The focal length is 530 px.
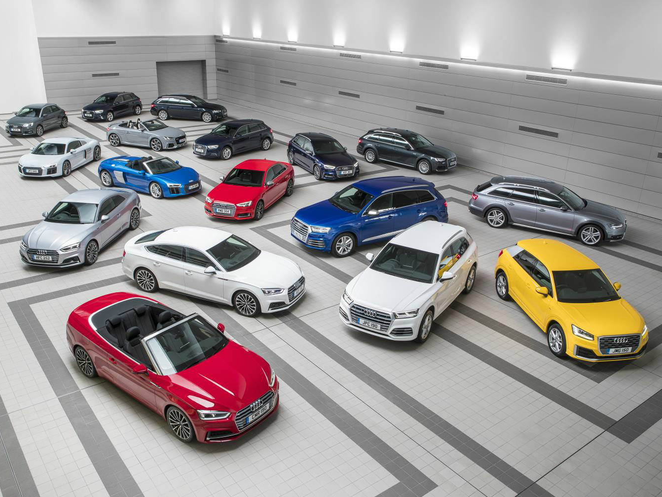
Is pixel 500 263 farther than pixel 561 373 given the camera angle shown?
Yes

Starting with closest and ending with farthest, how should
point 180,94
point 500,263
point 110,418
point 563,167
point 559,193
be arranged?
point 110,418
point 500,263
point 559,193
point 563,167
point 180,94

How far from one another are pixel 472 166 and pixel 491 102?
8.65 feet

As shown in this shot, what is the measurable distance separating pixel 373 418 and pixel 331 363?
5.19 feet

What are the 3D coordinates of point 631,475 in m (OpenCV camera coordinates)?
(4.26, 3.21, 7.58)

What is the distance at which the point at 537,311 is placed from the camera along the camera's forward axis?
10714mm

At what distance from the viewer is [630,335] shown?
9498 mm

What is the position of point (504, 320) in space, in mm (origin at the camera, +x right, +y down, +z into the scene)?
(3676, 1523, 11332)

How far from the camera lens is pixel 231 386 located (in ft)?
25.5

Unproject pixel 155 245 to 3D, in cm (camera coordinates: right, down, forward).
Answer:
(-383, -7, 1151)

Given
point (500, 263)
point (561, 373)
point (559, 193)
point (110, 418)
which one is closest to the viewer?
point (110, 418)

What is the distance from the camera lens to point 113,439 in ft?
25.7

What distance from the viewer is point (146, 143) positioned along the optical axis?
22.8 meters

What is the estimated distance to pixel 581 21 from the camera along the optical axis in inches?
651

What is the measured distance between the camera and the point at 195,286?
36.9ft

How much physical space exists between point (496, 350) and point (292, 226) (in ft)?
20.6

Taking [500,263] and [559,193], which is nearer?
[500,263]

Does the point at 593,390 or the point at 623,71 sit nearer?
the point at 593,390

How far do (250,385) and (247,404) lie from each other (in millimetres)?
325

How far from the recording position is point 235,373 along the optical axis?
8.01 m

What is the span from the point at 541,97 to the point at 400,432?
566 inches

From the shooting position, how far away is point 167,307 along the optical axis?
9.18 m

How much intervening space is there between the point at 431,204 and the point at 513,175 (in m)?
6.32
